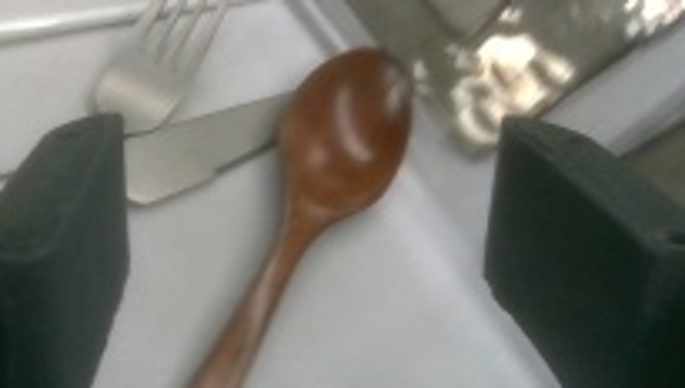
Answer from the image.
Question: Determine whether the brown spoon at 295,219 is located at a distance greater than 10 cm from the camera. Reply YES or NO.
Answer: YES.

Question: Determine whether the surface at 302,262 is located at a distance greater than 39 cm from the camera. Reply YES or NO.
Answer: NO.

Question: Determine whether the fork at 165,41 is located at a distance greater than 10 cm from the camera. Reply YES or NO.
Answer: YES.

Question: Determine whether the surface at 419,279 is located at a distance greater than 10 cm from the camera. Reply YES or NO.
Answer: YES.

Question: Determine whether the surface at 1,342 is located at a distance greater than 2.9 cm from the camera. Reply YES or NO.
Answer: YES.

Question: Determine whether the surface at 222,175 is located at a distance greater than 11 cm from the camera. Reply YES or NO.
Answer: YES.

